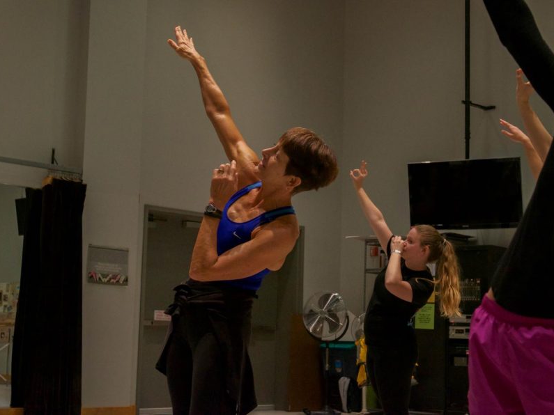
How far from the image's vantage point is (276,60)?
9289mm

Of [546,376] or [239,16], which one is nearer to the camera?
[546,376]

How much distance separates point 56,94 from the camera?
23.8 ft

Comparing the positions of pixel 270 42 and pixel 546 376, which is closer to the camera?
pixel 546 376

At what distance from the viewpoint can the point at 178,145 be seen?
8079mm

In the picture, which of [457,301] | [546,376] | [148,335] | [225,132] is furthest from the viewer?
[148,335]

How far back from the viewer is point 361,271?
374 inches

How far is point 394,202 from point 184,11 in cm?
342

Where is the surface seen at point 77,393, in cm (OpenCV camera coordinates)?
(-178, 166, 662)

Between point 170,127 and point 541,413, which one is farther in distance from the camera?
point 170,127

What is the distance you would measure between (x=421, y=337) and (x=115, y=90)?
4.15 m

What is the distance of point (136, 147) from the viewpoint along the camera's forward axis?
7.50 meters

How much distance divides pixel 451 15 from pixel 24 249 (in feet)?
18.9

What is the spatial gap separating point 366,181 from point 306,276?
4.98 feet

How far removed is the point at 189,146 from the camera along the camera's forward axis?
818 centimetres

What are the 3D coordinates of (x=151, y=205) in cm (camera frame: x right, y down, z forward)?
(-131, -2, 773)

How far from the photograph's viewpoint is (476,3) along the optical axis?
29.2 feet

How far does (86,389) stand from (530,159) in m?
5.69

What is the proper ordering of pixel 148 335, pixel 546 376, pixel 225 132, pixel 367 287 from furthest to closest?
pixel 367 287 → pixel 148 335 → pixel 225 132 → pixel 546 376

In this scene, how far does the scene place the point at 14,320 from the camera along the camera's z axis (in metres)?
6.60

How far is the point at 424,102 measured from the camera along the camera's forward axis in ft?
30.2

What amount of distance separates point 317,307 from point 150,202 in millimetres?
2148

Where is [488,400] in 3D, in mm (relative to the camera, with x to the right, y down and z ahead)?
(434, 395, 1519)
